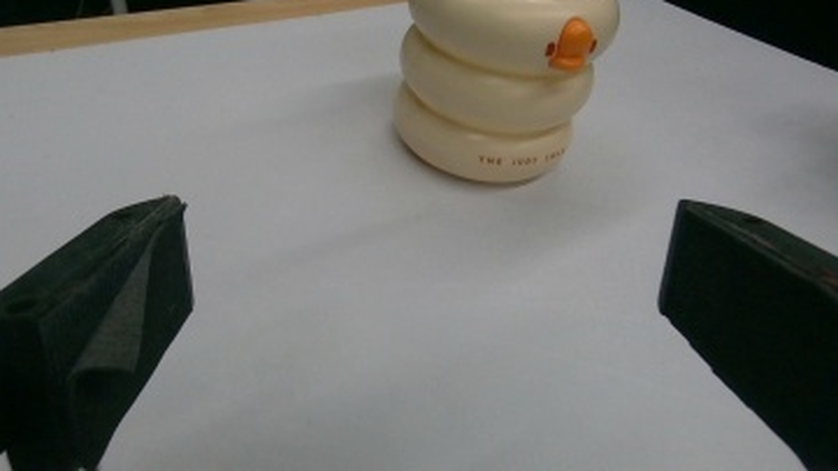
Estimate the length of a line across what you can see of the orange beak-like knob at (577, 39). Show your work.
Actual size ≈ 2.0 cm
Edge pixels: (563, 68), (586, 23)
Apparent size = √((586 − 563)² + (68 − 23)²) = 51 px
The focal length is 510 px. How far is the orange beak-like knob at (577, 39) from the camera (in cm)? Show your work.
Depth = focal length × actual size ÷ apparent size = 510 × 2.0 ÷ 51 = 20.0 cm
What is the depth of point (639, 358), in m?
0.200
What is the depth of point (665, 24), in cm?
50.5
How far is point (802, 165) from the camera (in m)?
0.324
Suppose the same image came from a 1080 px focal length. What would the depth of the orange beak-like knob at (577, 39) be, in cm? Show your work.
Depth = focal length × actual size ÷ apparent size = 1080 × 2.0 ÷ 51 = 42.4 cm
